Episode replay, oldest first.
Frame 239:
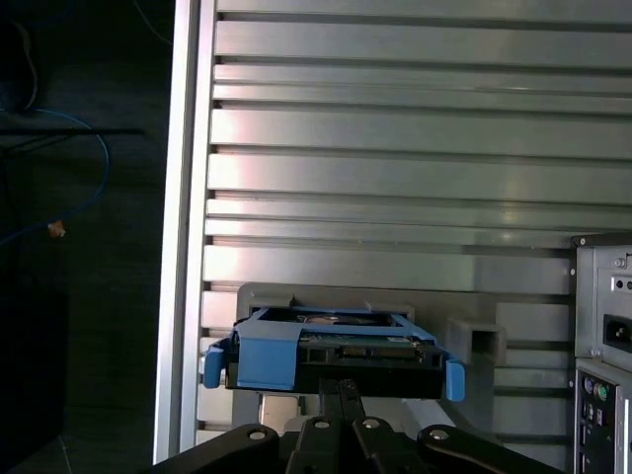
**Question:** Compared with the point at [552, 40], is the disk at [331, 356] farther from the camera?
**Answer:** no

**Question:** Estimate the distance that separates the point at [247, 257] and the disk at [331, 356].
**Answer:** about 17.3 cm

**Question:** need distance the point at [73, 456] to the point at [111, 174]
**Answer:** about 82.5 cm

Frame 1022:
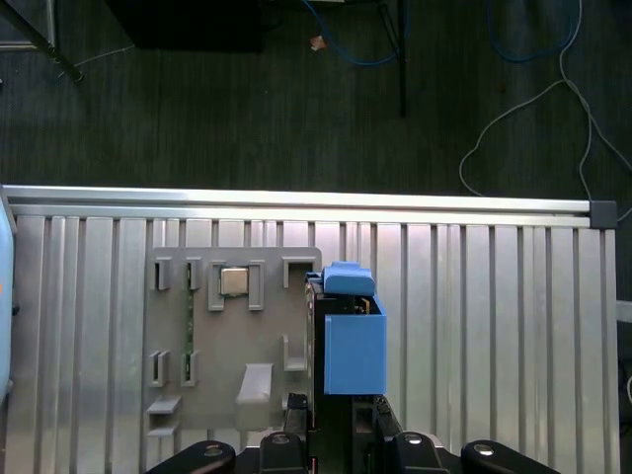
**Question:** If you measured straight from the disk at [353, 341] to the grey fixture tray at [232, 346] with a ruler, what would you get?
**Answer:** about 37.1 cm

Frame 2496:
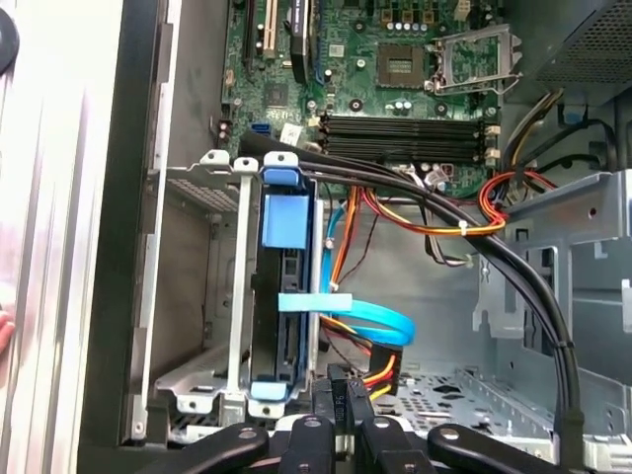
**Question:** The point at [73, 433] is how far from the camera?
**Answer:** about 34.4 cm

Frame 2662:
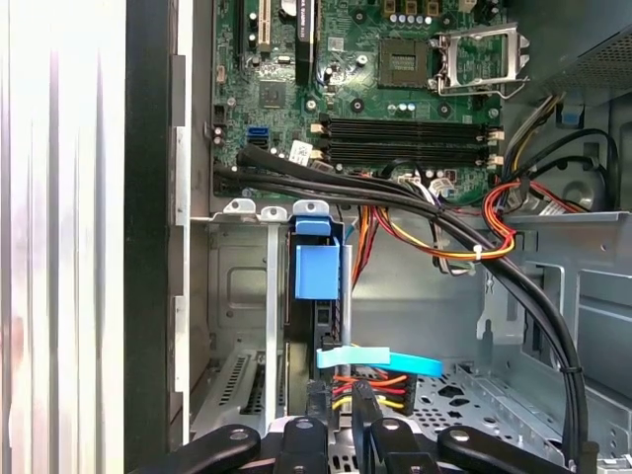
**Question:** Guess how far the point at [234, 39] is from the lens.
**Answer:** about 32.0 cm

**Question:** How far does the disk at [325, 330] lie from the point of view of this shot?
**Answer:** about 19.6 cm

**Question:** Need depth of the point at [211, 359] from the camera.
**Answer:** about 32.8 cm

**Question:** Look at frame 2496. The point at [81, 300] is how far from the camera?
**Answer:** about 35.5 cm

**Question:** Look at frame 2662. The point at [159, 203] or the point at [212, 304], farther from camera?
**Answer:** the point at [212, 304]

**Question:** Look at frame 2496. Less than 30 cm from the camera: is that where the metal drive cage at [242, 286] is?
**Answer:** yes

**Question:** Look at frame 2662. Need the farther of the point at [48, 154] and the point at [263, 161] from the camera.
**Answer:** the point at [263, 161]

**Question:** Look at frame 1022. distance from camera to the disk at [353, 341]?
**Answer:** about 12.4 cm

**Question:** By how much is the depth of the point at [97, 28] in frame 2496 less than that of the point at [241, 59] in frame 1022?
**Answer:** 92.6 cm

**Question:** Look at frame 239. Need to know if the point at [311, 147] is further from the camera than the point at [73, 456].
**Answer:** no

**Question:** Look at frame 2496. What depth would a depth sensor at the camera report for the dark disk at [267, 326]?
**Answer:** about 19.5 cm

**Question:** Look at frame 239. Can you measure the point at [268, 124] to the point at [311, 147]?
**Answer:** about 4.3 cm

